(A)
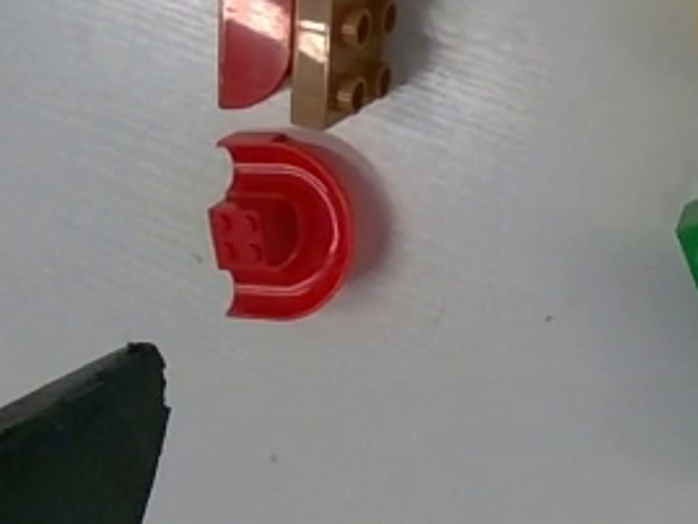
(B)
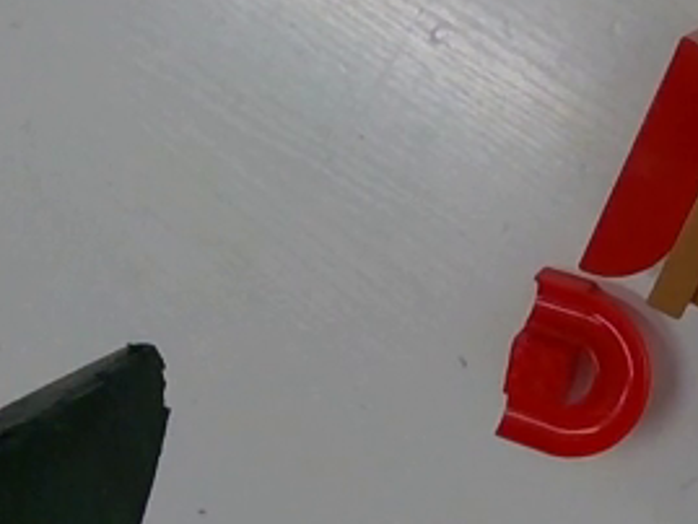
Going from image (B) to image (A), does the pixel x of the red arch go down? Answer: Yes.
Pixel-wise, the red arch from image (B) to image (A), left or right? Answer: Left.
